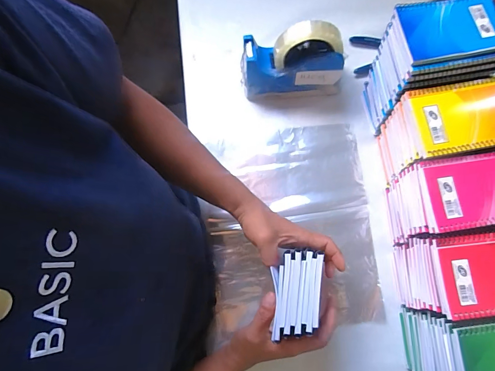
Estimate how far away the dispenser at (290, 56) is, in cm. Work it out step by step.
Edge pixels: (240, 60), (344, 60)
Actual size ~ 16.1 cm
Size in pixels = 344 - 240 = 104 px
Focal length ~ 300 px
Depth = focal length * actual size / size in pixels = 300 * 16.1 / 104 = 46.4 cm
